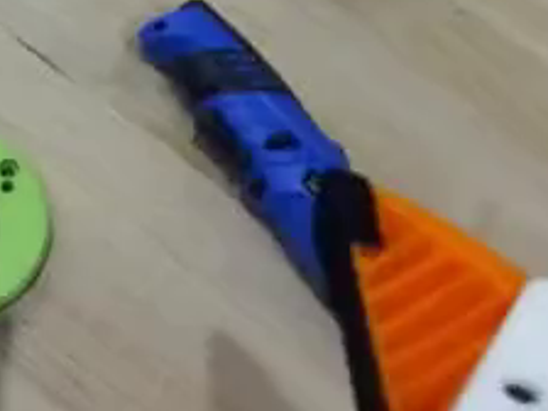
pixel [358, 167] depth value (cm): 49.4
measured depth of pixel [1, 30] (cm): 44.6
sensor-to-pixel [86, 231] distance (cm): 43.6
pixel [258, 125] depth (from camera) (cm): 43.6
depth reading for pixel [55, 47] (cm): 45.4
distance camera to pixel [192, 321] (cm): 44.3
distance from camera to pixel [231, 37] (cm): 44.9
